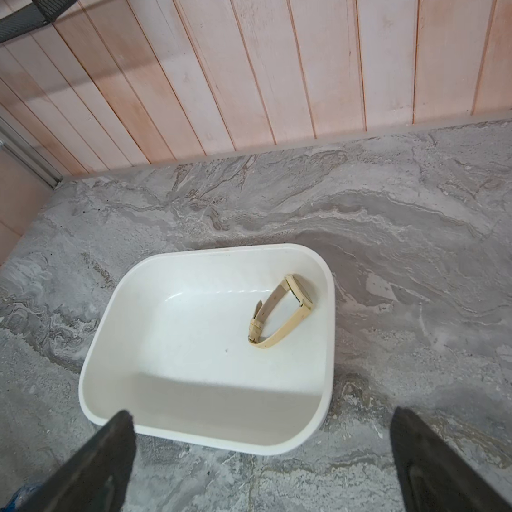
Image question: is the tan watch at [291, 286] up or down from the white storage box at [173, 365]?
Up.
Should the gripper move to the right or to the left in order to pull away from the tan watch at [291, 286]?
Left.
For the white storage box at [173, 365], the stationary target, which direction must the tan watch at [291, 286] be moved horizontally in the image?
Left.
